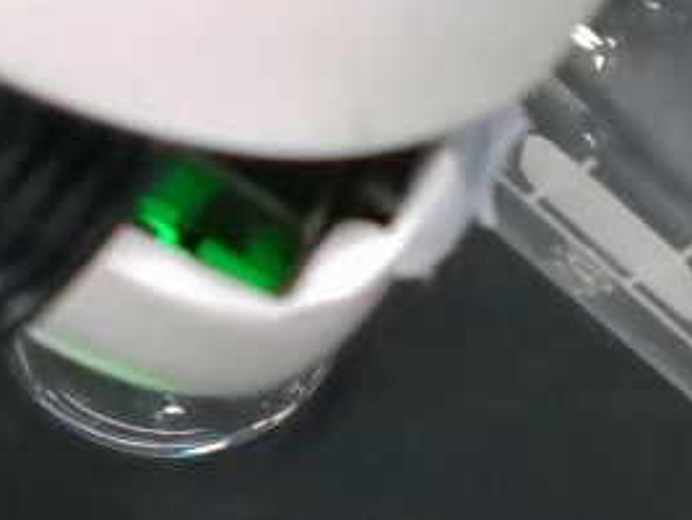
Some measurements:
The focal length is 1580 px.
The distance between the lens and point (261, 497) is 28 cm.
The range from the camera to point (318, 453) is 28 cm.
The camera is separated from point (682, 425) by 29 cm.
The distance between the lens and point (630, 438) is 29 cm.
